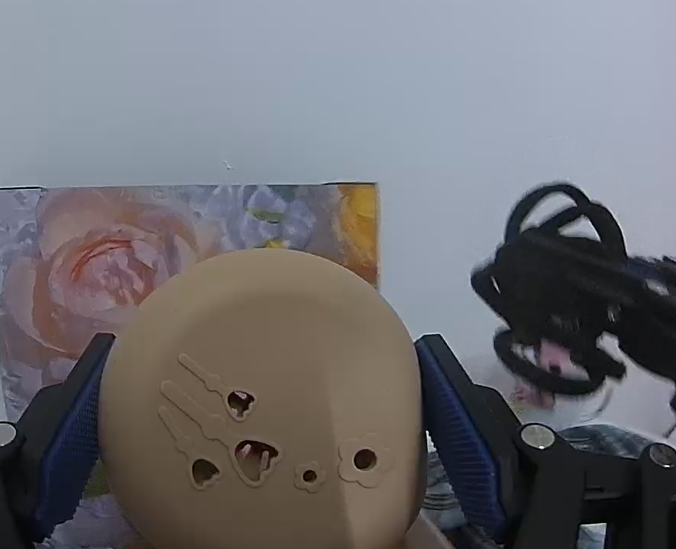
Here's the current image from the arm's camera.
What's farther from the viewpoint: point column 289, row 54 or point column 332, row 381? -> Of the pair point column 289, row 54 and point column 332, row 381, the one farther out is point column 289, row 54.
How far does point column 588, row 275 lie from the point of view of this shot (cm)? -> The photo places point column 588, row 275 at a depth of 11.1 cm.
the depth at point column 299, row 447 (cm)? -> Seen from the camera, point column 299, row 447 lies at a depth of 9.1 cm.
